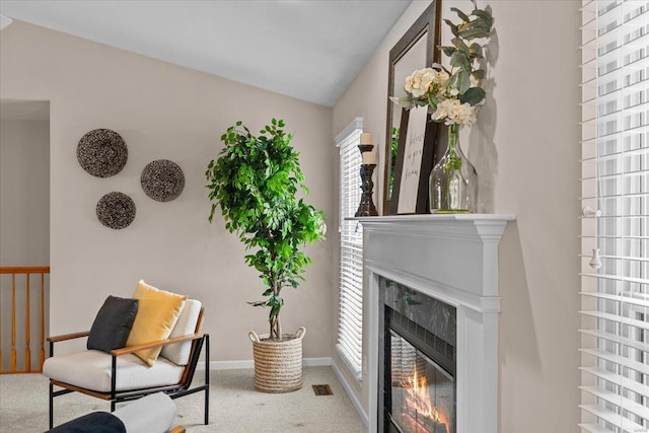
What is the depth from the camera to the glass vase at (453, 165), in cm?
197.9
